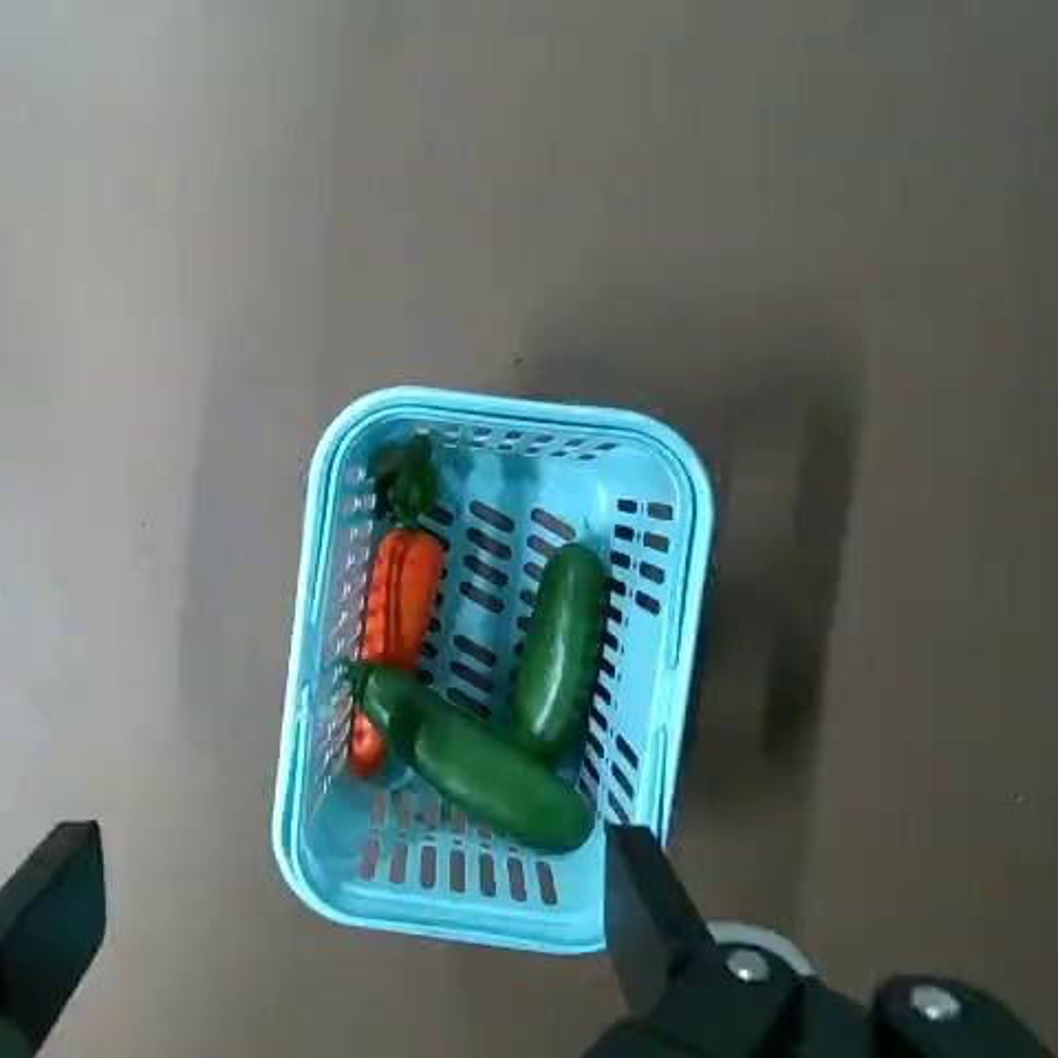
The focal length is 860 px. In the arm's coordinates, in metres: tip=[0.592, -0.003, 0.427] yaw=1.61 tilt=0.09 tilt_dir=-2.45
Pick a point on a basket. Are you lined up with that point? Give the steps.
Basket: pixel (327, 554)
Going straight down, the gripper lands at: (429, 591)
Offset right in the picture ≈ -0.048 m
Offset up in the picture ≈ 0.032 m
Picture right, in the arm's axes = (cos(yaw), sin(yaw)) = (cos(1.61), sin(1.61)) = (-0.039, 0.999)
Picture up, in the arm's axes = (-sin(yaw), cos(yaw)) = (-0.999, -0.039)
Move = offset right · picture right + offset up · picture up = -0.048 · (-0.039, 0.999) + 0.032 · (-0.999, -0.039) = (-0.030, -0.049) m
Target = tip + move = (0.592, -0.003) + (-0.030, -0.049) = (0.562, -0.052) m
Length of the move = √((-0.030)² + (-0.049)²) = 0.057 m
Lined up (within 0.02 m)? 0.057 ≥ 0.02, so no
